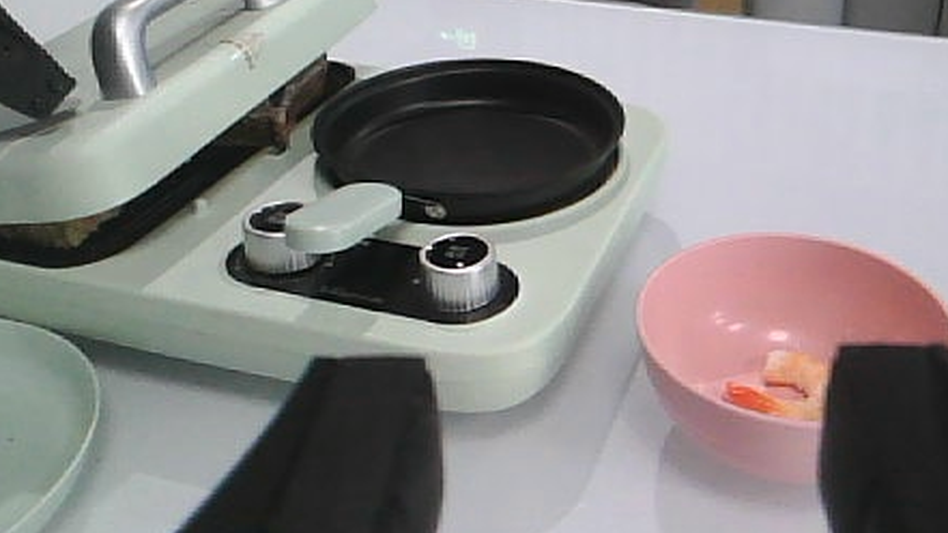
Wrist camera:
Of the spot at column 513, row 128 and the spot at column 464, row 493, the spot at column 464, row 493 is lower.
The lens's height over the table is 13 inches.
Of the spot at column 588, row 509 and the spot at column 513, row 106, the spot at column 513, row 106 is higher.
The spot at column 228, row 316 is 2 inches above the table.
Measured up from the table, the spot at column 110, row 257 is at 2 inches.
